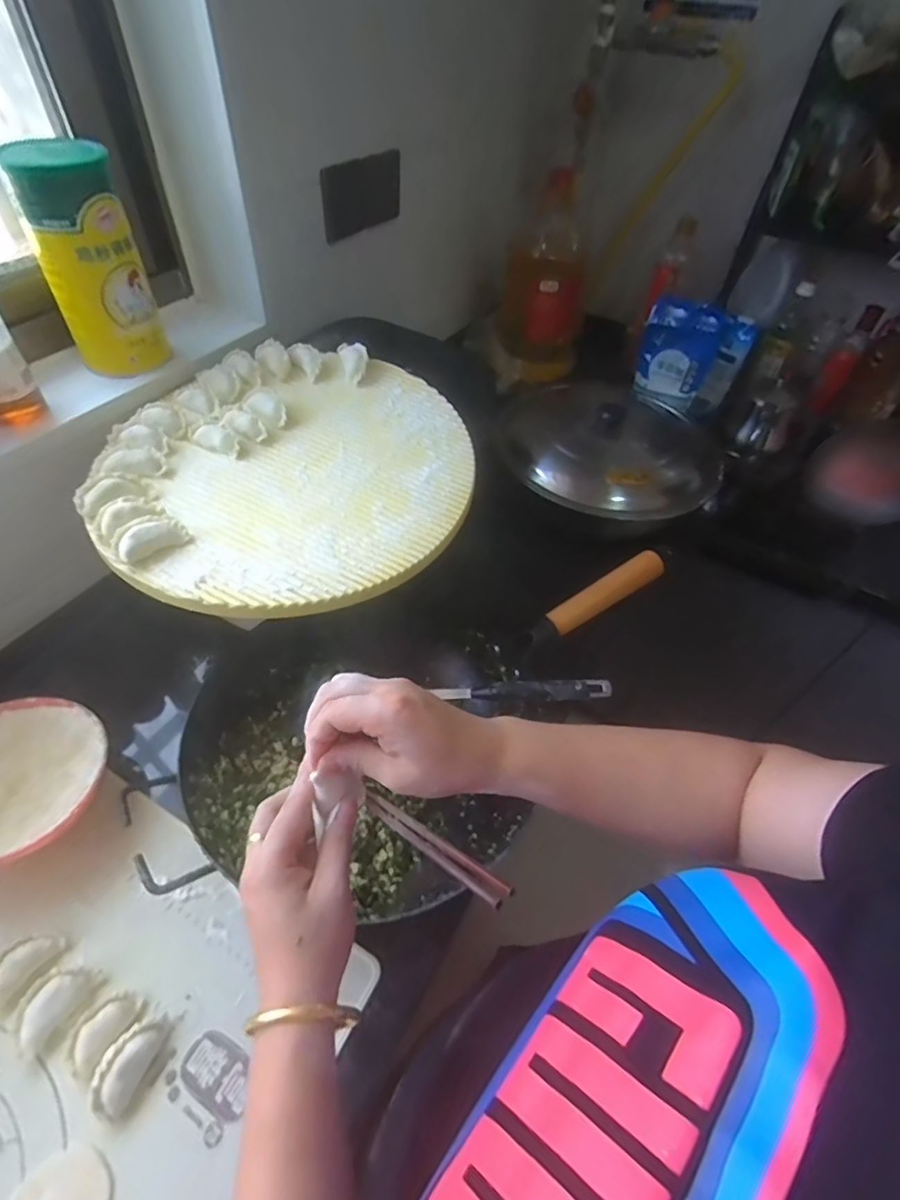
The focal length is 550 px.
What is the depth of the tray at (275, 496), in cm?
59.2
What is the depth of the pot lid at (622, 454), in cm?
83.2
